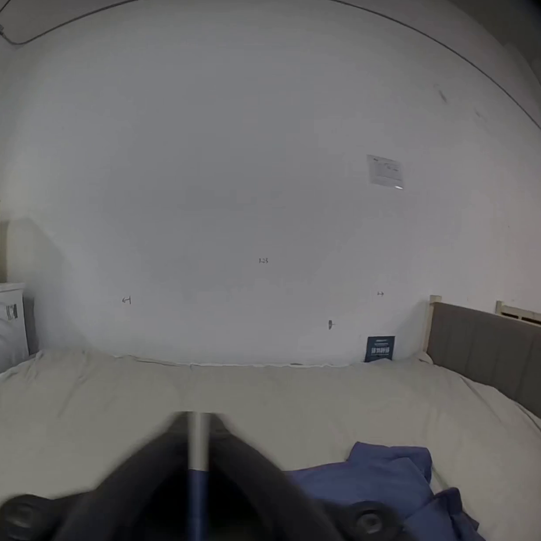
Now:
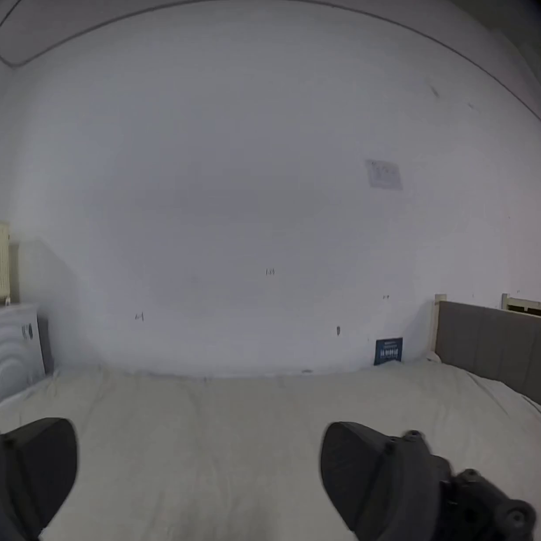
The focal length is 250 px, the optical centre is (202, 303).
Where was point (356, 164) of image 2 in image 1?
[358, 159]
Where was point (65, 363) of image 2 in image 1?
[49, 344]
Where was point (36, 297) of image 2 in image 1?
[23, 276]
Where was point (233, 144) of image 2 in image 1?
[233, 129]
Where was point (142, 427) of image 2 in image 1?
[123, 414]
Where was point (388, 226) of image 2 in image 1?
[386, 223]
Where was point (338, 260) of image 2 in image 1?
[334, 253]
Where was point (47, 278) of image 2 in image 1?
[35, 257]
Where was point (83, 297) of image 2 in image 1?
[71, 278]
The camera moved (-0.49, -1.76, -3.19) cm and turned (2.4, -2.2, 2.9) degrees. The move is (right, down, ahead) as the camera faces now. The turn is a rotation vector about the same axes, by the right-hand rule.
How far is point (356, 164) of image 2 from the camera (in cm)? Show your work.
Match in image 1: (358, 159)
Lens distortion: too large to triangulate
Depth ≈ 98.2 cm
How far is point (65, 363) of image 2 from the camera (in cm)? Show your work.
Match in image 1: (49, 344)
Lens distortion: too large to triangulate
Depth ≈ 131.5 cm
